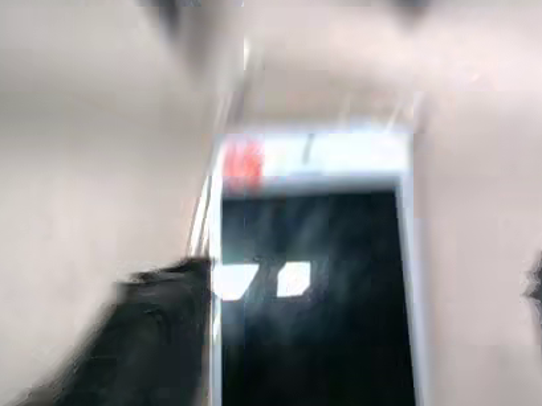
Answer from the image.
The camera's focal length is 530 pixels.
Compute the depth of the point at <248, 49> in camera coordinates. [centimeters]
15.5 cm
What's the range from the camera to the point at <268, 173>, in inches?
5.7 in
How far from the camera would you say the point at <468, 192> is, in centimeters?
14.7 cm
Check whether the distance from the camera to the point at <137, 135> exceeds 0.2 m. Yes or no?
No
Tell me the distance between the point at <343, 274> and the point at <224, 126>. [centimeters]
5.3 cm
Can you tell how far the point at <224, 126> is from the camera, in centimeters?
15.0 cm
